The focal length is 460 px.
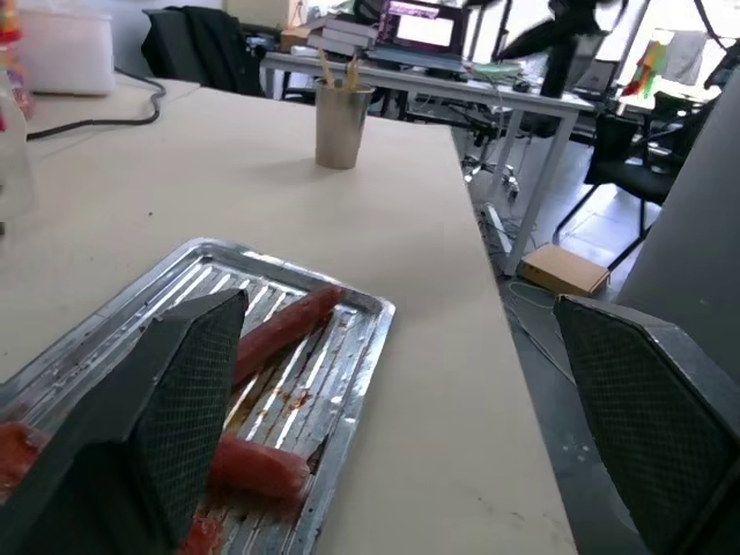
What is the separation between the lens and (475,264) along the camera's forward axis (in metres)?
0.364

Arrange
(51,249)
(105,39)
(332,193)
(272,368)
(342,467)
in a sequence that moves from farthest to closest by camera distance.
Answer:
1. (105,39)
2. (332,193)
3. (51,249)
4. (272,368)
5. (342,467)

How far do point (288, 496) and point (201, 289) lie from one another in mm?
146

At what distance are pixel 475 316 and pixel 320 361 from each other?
11.4cm

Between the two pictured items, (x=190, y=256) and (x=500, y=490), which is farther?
(x=190, y=256)

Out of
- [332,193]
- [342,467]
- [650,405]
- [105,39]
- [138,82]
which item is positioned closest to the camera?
[650,405]

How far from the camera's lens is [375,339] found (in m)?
0.254

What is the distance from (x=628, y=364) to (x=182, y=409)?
0.073 m

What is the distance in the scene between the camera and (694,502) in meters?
0.061

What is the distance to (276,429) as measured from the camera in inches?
7.86

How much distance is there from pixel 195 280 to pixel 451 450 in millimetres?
179

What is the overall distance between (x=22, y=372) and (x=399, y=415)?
16.8cm

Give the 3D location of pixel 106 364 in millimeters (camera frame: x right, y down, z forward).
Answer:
(-121, 39, 210)

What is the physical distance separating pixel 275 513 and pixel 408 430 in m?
0.070

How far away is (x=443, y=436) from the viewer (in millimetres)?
211

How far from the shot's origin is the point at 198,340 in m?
0.074

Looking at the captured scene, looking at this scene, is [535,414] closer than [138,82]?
Yes

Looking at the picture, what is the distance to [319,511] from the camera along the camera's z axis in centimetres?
16.6

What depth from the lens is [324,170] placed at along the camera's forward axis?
1.618ft

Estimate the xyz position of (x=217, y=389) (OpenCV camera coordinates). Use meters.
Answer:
(-0.028, 0.020, 0.084)

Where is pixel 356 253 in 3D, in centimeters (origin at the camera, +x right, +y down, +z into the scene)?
(-0.9, -2.0, 34.7)

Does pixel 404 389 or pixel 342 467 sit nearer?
pixel 342 467

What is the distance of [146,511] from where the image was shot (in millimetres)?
61
